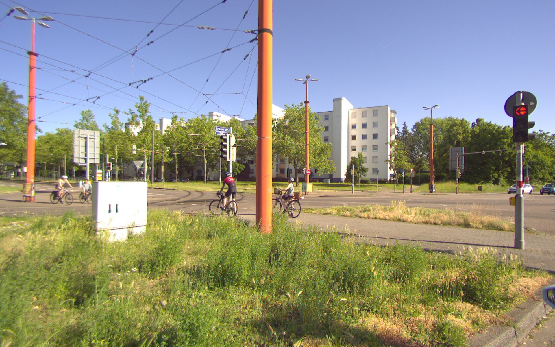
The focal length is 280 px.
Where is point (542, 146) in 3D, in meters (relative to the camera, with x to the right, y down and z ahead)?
(62.50, -6.67, 67.57)

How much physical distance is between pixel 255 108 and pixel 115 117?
174ft

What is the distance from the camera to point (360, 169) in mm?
59170

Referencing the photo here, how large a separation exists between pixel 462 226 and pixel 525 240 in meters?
2.16

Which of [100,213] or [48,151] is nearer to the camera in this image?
[100,213]

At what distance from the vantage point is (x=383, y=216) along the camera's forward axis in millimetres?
11418

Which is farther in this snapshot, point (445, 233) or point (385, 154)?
point (385, 154)

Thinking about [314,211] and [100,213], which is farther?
[314,211]

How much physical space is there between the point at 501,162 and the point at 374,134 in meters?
27.5

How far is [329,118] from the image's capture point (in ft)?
249

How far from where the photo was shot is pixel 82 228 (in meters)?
6.39

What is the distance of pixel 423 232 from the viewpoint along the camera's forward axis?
816 cm

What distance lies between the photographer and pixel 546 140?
67.8 metres

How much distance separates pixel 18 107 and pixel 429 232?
261 feet

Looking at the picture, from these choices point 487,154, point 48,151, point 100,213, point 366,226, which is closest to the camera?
point 100,213

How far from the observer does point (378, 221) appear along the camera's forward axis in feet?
33.8

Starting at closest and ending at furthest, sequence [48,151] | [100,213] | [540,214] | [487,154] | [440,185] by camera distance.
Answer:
1. [100,213]
2. [540,214]
3. [440,185]
4. [487,154]
5. [48,151]

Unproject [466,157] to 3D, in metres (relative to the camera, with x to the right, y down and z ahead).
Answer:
(39.13, -3.60, 59.42)

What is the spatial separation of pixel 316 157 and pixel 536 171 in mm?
52820

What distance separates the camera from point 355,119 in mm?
72860

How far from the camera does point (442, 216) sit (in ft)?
34.7

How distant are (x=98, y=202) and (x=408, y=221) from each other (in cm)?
969

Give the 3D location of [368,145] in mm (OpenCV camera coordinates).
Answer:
(22206, -7161, 71328)
